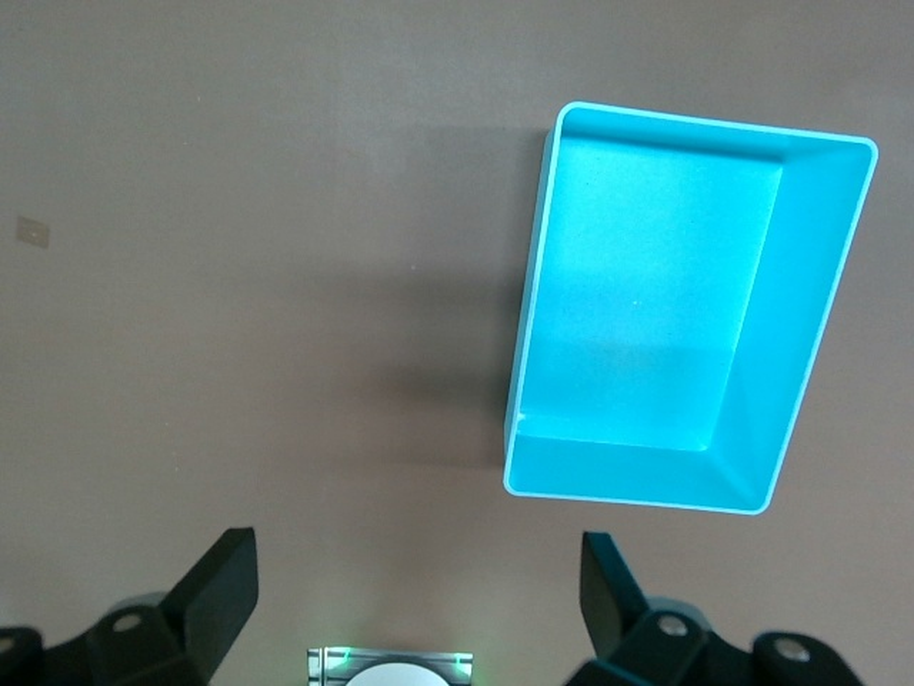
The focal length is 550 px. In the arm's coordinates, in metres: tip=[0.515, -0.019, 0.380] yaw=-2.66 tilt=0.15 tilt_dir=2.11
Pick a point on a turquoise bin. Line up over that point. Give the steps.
Turquoise bin: at (671, 307)
Spot straight below the gripper: (441, 303)
Gap right in the picture: about 0.225 m
Gap up in the picture: about -0.008 m
Picture right, in the arm's axes = (cos(yaw), sin(yaw)) = (cos(-2.66), sin(-2.66)) = (-0.886, -0.463)
Picture up, in the arm's axes = (-sin(yaw), cos(yaw)) = (0.463, -0.886)
Move = gap right * picture right + gap up * picture up = 0.225 * (-0.886, -0.463) + (-0.008) * (0.463, -0.886) = (-0.203, -0.097) m
Goal = tip + move = (0.515, -0.019) + (-0.203, -0.097) = (0.312, -0.116) m
Distance to move = sqrt((-0.203)^2 + (-0.097)^2) = 0.225 m
Lined up before moving (within 0.02 m)? 0.225 >= 0.02, so no
